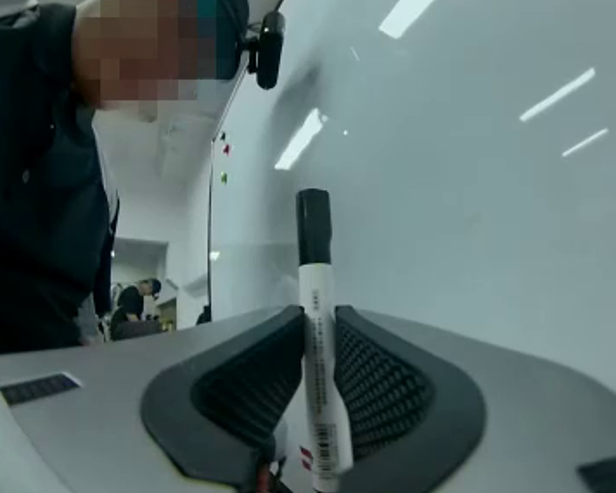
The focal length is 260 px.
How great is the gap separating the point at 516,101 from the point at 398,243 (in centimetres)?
13.0

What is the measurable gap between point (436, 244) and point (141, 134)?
3319 mm

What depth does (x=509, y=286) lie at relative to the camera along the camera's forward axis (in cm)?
12.9

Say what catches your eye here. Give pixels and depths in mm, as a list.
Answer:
- marker (314,348): 120 mm

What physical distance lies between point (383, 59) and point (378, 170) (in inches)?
4.30

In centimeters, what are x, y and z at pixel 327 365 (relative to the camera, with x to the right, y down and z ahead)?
(0.9, 5.5, 12.0)

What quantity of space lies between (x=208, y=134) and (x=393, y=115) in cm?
305.0

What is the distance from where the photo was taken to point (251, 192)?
1.592 feet

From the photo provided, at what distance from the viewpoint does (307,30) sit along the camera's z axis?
0.319 metres

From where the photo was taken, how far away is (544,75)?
3.60 inches

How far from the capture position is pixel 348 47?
236 mm

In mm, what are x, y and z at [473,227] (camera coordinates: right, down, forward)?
(103, -8, 146)

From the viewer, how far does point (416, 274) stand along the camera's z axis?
0.186 meters

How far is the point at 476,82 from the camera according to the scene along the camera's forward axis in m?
0.128

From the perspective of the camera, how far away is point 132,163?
2.906 m

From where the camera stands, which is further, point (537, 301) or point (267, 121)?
point (267, 121)

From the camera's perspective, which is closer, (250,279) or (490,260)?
(490,260)

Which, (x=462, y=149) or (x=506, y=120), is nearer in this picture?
(x=506, y=120)
